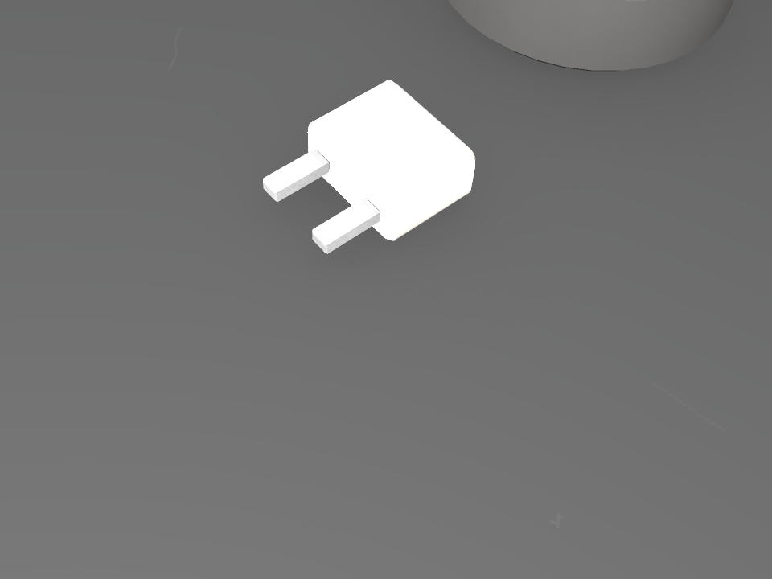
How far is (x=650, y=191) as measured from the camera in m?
0.281

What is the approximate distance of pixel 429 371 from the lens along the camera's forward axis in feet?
0.803

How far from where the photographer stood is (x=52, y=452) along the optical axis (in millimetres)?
228

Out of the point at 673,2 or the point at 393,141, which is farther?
the point at 673,2

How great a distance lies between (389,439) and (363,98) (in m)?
0.097

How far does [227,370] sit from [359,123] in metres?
0.077

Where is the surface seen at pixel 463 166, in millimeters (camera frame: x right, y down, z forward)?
(21, -33, 262)

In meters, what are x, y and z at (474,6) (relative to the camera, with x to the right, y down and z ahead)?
(0.028, -0.089, 0.306)

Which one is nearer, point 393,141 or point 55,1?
point 393,141

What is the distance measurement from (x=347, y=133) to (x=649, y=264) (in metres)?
0.089

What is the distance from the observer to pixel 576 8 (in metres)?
0.285

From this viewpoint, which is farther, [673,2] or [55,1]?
[55,1]

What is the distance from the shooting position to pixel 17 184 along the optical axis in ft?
0.895

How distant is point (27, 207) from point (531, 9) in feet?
0.511

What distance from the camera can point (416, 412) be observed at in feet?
0.781

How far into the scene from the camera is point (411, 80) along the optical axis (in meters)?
0.302

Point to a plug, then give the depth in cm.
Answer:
[379, 166], 25.8 cm

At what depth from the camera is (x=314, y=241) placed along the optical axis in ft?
0.841
